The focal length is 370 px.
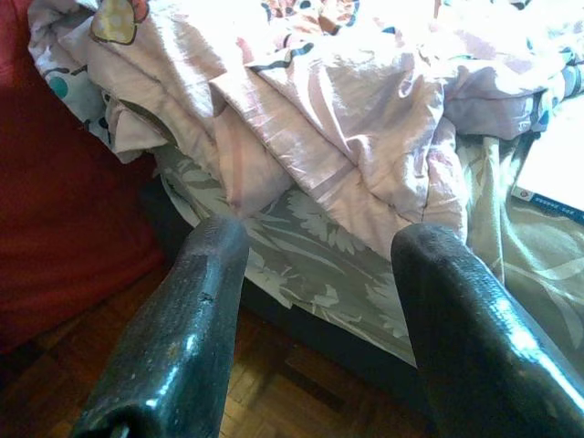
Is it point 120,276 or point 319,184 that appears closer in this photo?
point 319,184

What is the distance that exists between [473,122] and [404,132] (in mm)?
88

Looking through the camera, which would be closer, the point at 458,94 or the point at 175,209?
the point at 458,94

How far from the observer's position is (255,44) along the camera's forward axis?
479mm

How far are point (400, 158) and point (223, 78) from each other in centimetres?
20.6

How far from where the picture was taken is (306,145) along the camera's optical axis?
37.2 centimetres

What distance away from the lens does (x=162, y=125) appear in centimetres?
45.1

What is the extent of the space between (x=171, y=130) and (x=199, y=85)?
0.232 ft

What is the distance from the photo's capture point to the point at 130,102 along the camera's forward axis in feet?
1.455

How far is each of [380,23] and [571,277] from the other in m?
0.470

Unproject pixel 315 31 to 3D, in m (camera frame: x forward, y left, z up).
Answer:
(0.571, -0.038, 0.292)

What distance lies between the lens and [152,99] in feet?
1.454

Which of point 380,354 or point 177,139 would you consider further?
point 380,354

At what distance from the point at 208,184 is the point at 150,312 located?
442 mm

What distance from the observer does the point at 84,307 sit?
2.501 feet

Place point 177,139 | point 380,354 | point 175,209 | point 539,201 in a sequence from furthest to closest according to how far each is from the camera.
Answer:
point 175,209 > point 380,354 > point 177,139 > point 539,201

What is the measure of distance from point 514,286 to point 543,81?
218 millimetres

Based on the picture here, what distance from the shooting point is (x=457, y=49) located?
0.463m

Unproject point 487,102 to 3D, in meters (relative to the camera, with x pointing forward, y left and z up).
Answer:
(0.365, -0.198, 0.116)

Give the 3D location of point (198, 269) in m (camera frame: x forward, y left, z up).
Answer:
(0.070, 0.018, -0.010)

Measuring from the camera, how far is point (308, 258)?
47.6 centimetres

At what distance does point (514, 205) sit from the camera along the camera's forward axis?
359mm

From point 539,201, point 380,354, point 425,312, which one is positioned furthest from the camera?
point 380,354
